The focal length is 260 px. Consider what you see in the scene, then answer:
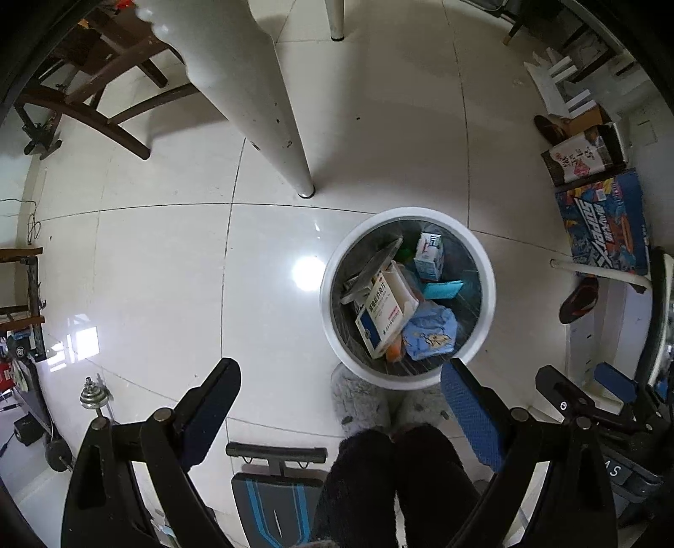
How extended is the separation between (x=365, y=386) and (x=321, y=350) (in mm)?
139

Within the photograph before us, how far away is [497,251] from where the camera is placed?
58.4 cm

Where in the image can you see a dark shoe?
[579,302]

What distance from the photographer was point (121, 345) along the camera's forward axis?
0.631m

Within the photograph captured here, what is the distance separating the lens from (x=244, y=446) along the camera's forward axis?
0.630 metres

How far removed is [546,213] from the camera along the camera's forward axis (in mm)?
569

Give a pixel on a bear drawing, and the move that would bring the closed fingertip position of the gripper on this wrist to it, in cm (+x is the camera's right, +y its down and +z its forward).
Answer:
(432, 338), offset (13.3, 3.9, 21.6)

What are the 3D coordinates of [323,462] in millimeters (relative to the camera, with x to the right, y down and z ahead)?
(-45, 495, 606)

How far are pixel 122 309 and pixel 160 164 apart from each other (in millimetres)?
478

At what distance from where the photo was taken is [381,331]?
0.348 m

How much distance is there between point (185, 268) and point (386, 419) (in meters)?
0.636

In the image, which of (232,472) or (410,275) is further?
(232,472)

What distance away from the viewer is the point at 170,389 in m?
0.637

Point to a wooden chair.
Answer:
(97, 84)

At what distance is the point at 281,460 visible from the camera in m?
0.608

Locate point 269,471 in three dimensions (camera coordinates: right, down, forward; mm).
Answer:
(-212, 560, 617)

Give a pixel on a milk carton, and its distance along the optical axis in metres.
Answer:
(430,253), 0.355 metres

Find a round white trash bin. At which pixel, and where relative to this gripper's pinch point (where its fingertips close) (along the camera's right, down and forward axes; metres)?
(489, 270), offset (0.211, -0.058, 0.188)

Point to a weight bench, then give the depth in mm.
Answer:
(274,485), 557 mm

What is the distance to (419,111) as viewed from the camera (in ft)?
1.819

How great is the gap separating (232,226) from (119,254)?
0.447 m

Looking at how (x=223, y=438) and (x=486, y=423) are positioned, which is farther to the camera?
(x=223, y=438)
